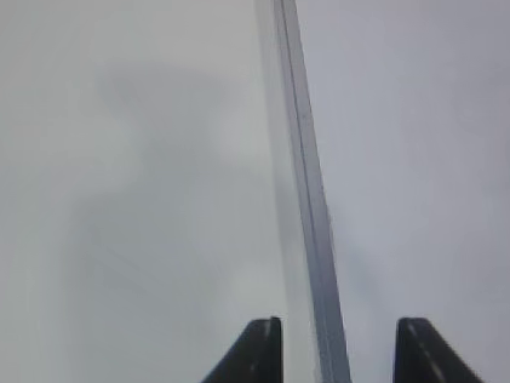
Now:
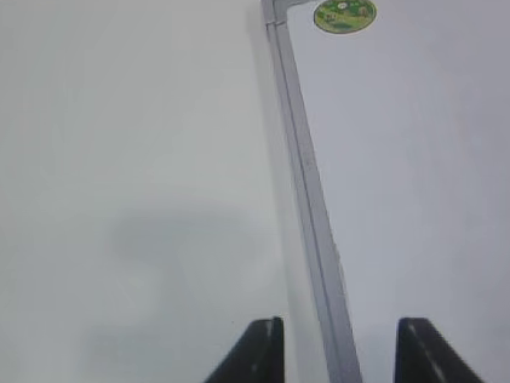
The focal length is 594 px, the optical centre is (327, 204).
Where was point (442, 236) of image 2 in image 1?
[426, 207]
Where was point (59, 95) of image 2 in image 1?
[56, 24]
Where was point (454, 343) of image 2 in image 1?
[428, 308]
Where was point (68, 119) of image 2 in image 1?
[66, 52]
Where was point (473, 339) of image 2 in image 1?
[444, 306]
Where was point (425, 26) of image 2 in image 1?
out of view
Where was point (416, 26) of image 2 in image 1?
out of view
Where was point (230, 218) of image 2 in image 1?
[229, 172]
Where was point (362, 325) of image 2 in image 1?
[348, 286]
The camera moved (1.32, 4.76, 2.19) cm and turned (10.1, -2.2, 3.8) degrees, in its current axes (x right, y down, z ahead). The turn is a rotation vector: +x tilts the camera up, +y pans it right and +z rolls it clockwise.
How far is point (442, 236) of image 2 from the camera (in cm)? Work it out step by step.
Same point in image 1: (426, 207)
Lens distortion: small
Corrected for the turn = (426, 207) rotated by (-10.1, 2.2, -3.8) degrees = (455, 306)
Shift in y = 306 - 236 = 70 px
Pixels from centre = 306 - 204 = 102 px
Depth = (focal length * move down - pixels from centre * move ahead) / shift = (594 * 4.76 - 102 * 2.19) / 70 = (2827.44 - 223.38) / 70 = 2604.06 / 70 = 37.2 cm
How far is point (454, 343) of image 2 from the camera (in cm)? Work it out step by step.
Same point in image 1: (428, 308)
Lens distortion: small
Corrected for the turn = (428, 308) rotated by (-10.1, 2.2, -3.8) degrees = (468, 413)
Shift in y = 413 - 343 = 70 px
Pixels from centre = 413 - 204 = 209 px
Depth = (focal length * move down - pixels from centre * move ahead) / shift = (594 * 4.76 - 209 * 2.19) / 70 = (2827.44 - 457.71) / 70 = 2369.73 / 70 = 33.9 cm
